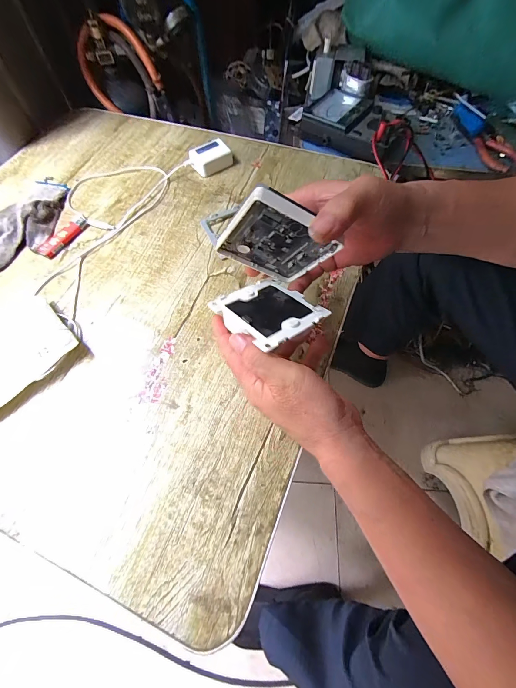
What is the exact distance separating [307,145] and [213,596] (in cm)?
67.4

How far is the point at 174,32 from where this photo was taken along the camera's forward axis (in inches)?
22.89

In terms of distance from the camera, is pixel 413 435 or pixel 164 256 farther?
pixel 413 435

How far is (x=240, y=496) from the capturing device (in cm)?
29.6

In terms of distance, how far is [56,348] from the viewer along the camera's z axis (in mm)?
354

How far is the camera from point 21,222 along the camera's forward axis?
1.477 feet

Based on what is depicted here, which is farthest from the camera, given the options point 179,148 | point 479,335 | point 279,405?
point 179,148

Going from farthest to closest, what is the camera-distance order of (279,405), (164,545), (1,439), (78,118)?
(78,118) → (1,439) → (164,545) → (279,405)

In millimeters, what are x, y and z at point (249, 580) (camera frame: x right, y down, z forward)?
(-8, 209, 266)

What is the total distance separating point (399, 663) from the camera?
0.224 m

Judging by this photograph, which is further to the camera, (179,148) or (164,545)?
(179,148)

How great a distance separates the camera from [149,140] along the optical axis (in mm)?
578

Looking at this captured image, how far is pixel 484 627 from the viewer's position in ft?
0.571

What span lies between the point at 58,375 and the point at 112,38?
26.01 inches

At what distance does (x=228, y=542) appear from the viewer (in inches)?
11.02

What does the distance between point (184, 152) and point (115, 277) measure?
0.293m

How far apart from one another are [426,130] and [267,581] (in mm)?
974

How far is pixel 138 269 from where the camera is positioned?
430 millimetres

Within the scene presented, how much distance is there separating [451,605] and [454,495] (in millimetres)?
561

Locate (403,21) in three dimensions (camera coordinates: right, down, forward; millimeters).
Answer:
(268, -595, 554)

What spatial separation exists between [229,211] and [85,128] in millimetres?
410

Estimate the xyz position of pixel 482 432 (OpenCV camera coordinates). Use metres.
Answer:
(0.591, 0.233, 0.791)

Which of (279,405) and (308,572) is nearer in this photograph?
(279,405)
